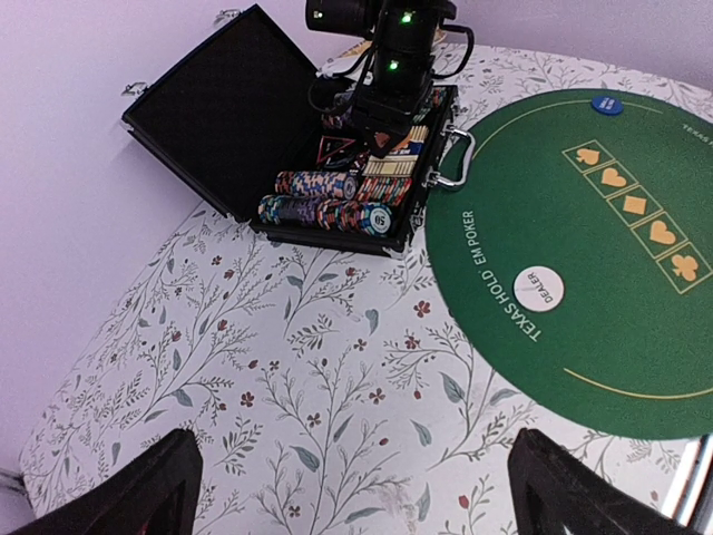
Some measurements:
Q: Which object has the greater depth, point <303, 362> or point <476, 144>? Answer in a sentence.
A: Of point <303, 362> and point <476, 144>, the one sitting further away is point <476, 144>.
Q: which is nearer, point <370, 387> or point <293, 95>
Answer in a sentence.
A: For point <370, 387> versus point <293, 95>, closer to the camera is point <370, 387>.
Q: Measure the straight-line distance from point <535, 264> to point <587, 328>. Answer in a sentence.
A: A straight line from point <535, 264> to point <587, 328> would be 8.2 cm long.
